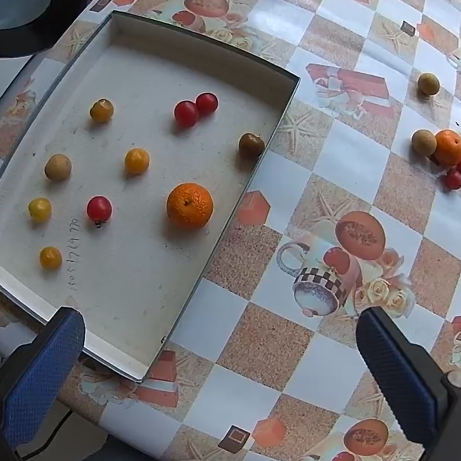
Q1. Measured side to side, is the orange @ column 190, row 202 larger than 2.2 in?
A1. no

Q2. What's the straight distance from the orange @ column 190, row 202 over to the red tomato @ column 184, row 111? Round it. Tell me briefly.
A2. 3 in or so.

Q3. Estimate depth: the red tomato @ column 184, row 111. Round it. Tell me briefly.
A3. 11 in or so.

